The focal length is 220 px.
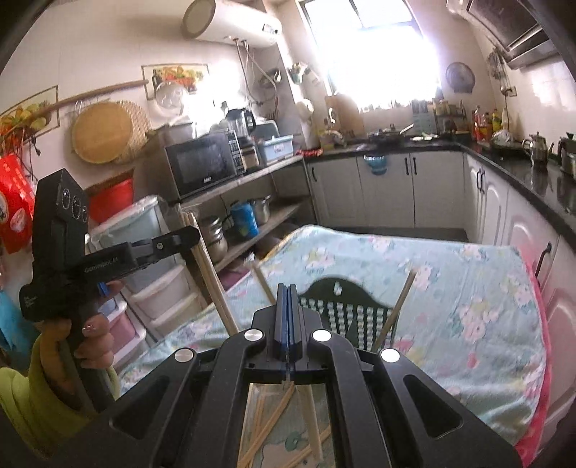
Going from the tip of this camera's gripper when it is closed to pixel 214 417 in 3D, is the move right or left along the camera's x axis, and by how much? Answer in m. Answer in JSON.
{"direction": "left", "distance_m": 0.020}

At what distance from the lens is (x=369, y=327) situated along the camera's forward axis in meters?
0.282

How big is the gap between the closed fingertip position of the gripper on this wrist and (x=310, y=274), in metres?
0.455

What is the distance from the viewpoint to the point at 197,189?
99.5 centimetres

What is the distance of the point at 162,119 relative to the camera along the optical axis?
3.582 feet

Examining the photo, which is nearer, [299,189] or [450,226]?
[450,226]

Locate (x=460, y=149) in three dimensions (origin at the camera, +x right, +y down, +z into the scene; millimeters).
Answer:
(1174, -590, 1051)

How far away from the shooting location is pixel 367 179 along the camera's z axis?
155.1 centimetres

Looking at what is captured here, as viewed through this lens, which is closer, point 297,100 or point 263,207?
point 263,207

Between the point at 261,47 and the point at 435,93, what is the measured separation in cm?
167.0

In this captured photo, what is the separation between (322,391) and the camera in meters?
0.278

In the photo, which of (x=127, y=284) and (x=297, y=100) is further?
(x=297, y=100)

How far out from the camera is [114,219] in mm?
674

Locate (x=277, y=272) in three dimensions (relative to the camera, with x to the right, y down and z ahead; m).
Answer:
(-0.026, 0.101, 0.624)

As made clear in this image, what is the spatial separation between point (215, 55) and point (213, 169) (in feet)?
3.940

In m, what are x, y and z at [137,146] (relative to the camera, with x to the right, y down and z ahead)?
(-0.839, -0.510, 0.965)

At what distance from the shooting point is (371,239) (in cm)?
64.8

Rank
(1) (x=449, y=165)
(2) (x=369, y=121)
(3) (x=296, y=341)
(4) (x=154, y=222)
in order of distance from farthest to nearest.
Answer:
(2) (x=369, y=121) → (1) (x=449, y=165) → (4) (x=154, y=222) → (3) (x=296, y=341)

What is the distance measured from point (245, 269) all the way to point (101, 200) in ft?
2.691

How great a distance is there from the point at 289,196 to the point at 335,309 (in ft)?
5.659

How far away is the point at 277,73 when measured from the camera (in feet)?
5.343

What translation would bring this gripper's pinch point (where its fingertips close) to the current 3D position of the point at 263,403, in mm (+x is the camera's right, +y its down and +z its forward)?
(-37, 228, 148)

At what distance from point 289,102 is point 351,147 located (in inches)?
28.26

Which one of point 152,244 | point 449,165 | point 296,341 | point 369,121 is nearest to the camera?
point 296,341

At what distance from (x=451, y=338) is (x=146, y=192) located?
1399 mm

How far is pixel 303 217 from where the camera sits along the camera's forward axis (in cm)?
193.3

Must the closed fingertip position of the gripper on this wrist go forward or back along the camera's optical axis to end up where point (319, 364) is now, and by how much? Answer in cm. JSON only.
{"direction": "back", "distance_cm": 6.1}
